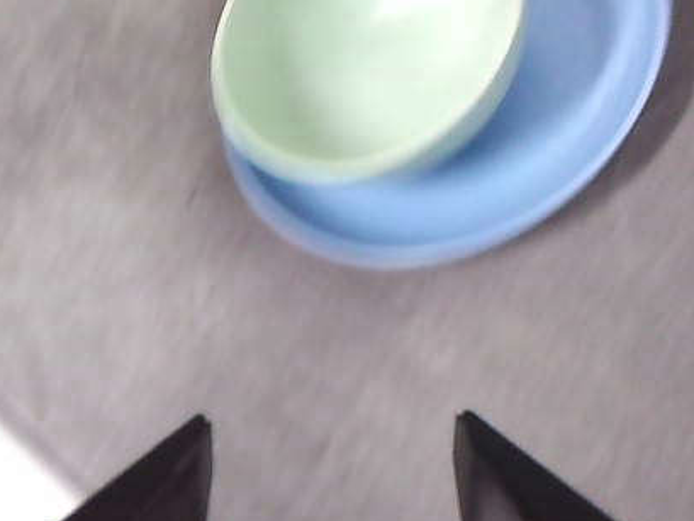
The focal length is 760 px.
What is the direct line distance between the empty bowl located at 370,22 and the plate located at 586,72?
(A) 2.9 inches
(B) 4.2 inches
(C) 2.0 inches
B
What is the direct line distance between the surface at 672,2 and the surface at 518,34?
(A) 3.3 inches
(B) 1.1 inches
(C) 5.6 inches
(D) 1.9 inches
A
What is the direct line distance between the surface at 531,440 and the surface at 72,65?
(A) 13.9 inches
(B) 28.3 inches
A
